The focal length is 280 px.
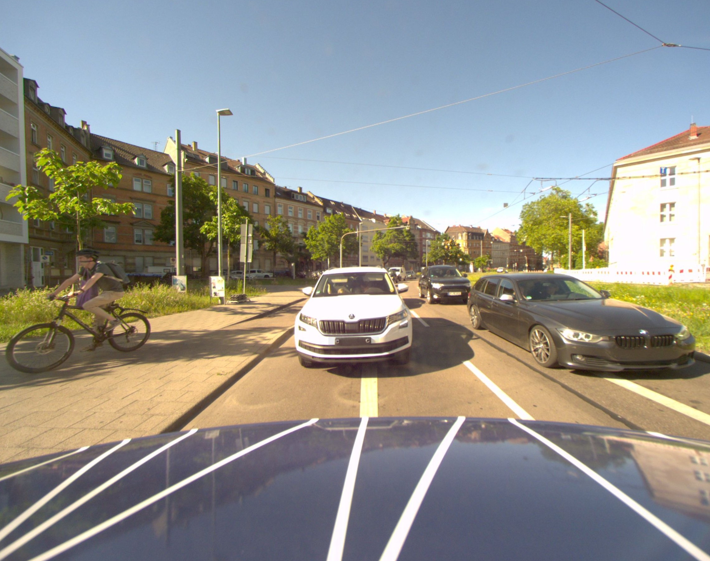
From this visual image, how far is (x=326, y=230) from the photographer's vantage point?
150 ft

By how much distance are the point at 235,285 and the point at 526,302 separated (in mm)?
17631

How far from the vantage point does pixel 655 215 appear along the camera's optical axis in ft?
90.3

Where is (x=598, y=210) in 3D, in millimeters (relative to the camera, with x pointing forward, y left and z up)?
(52253, -46525, 13368)

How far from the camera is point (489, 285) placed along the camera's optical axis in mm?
6540

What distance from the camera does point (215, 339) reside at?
712 cm

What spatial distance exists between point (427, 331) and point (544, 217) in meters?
61.0

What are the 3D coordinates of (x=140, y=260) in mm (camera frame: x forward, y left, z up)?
(40615, 29632, 2774)

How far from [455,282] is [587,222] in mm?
60856

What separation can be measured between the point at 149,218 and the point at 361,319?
4776 centimetres

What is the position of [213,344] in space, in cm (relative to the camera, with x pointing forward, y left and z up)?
(659, 317, -145)

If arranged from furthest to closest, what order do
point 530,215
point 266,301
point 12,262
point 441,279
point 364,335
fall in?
point 530,215
point 12,262
point 266,301
point 441,279
point 364,335

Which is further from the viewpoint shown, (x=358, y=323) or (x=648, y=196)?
(x=648, y=196)

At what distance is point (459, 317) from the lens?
9.40m

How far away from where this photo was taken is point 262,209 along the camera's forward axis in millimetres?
54502

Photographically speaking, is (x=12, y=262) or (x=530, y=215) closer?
(x=12, y=262)

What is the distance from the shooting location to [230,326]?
8788 mm

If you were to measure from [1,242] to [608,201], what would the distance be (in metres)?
74.6

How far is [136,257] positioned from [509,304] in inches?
1889

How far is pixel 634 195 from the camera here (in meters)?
28.5

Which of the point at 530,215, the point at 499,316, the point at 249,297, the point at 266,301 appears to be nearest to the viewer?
the point at 499,316

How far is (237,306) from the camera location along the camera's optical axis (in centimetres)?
1330

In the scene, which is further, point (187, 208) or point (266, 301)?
point (187, 208)
